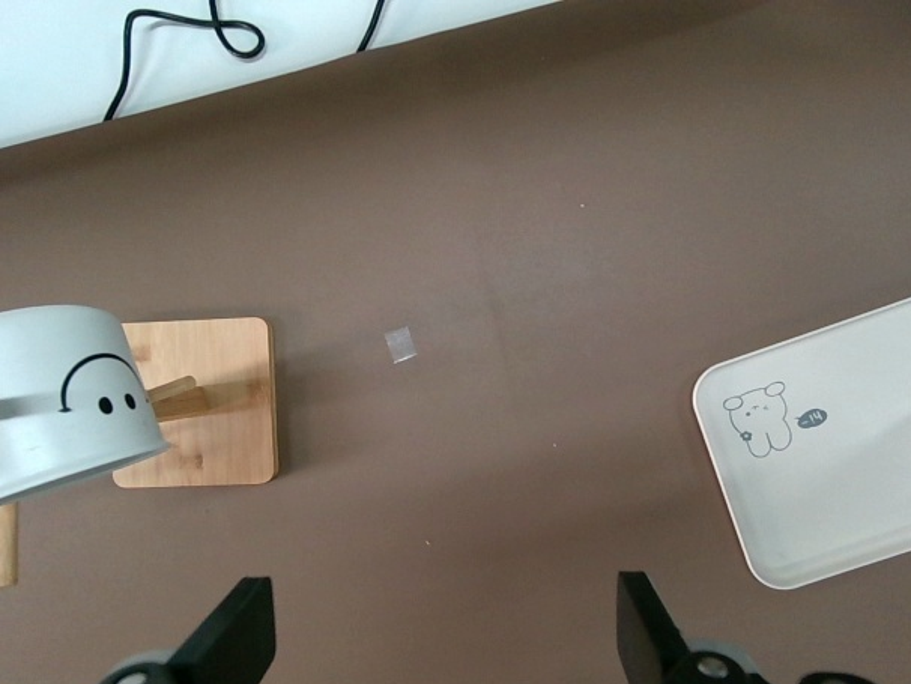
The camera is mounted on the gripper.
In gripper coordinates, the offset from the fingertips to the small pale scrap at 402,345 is 71 mm left, 49 mm up and 403 mm forward.
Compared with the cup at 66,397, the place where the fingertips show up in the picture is lower.
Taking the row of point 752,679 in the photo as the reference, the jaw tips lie above it.
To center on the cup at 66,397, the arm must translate left.
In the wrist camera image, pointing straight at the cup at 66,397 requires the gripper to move up.
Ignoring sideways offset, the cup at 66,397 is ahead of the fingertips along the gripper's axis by 124 mm.
